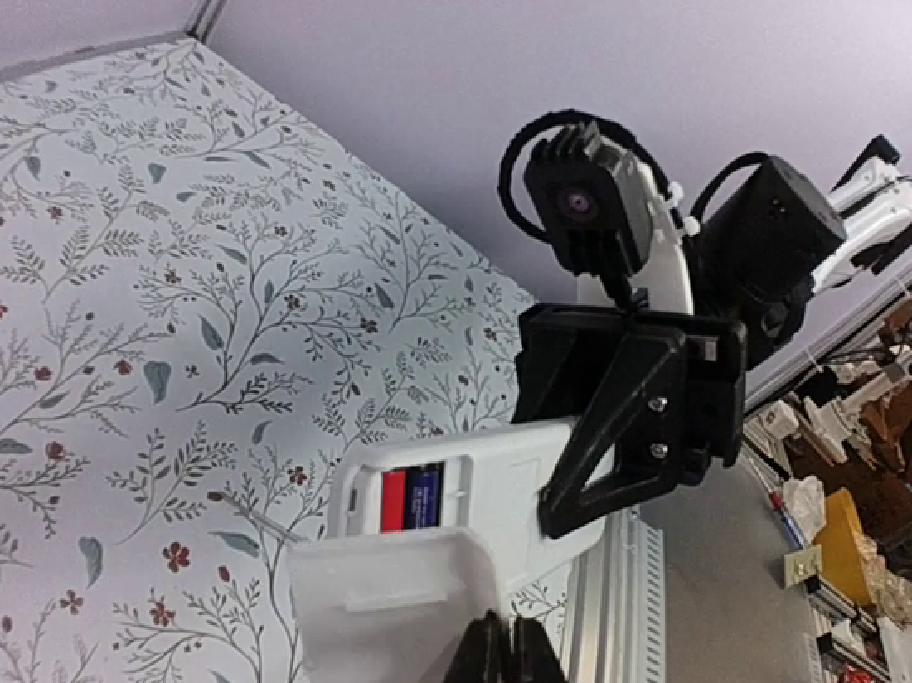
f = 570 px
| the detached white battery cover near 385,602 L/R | Left |
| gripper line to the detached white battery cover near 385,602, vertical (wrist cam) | Up: 1.3 centimetres |
